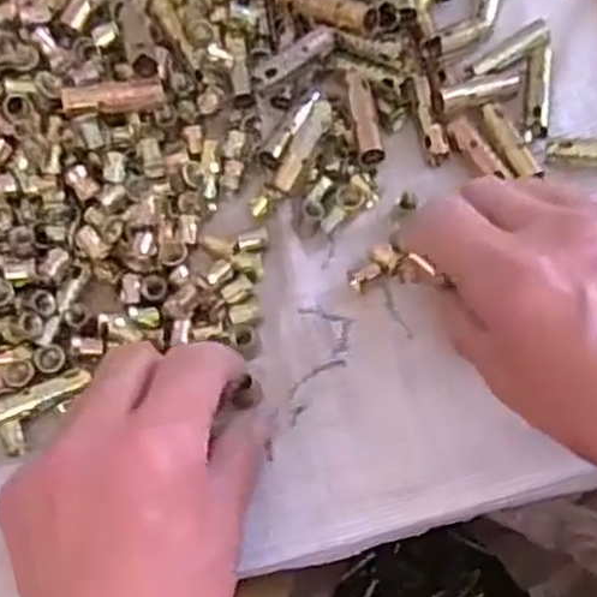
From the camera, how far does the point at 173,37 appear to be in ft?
1.293

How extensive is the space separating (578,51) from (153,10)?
192mm

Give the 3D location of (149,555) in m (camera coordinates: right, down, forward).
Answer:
(-0.045, 0.078, 0.241)

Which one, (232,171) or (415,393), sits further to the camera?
(232,171)

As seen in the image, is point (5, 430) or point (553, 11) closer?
point (5, 430)

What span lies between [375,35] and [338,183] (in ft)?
0.208

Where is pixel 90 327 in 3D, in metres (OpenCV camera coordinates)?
(-0.084, 0.014, 0.344)

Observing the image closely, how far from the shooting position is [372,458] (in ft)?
1.050

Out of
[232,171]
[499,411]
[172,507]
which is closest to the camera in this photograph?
[172,507]

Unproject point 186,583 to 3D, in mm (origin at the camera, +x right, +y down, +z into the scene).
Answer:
(-35, 89, 246)

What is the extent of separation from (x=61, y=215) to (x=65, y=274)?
26 mm

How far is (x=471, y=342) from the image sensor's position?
0.336 meters

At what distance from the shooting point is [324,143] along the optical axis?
36.7cm

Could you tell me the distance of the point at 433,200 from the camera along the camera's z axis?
1.193 feet

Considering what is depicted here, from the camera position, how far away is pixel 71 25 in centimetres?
38.6

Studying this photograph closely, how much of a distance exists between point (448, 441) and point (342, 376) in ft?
0.167

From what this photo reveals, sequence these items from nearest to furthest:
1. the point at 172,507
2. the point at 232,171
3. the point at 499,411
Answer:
the point at 172,507
the point at 499,411
the point at 232,171

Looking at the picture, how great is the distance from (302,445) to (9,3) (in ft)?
0.773

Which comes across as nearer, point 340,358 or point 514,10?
point 340,358

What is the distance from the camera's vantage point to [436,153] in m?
0.365

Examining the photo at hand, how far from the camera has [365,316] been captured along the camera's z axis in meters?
0.348

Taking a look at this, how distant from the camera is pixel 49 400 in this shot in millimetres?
333
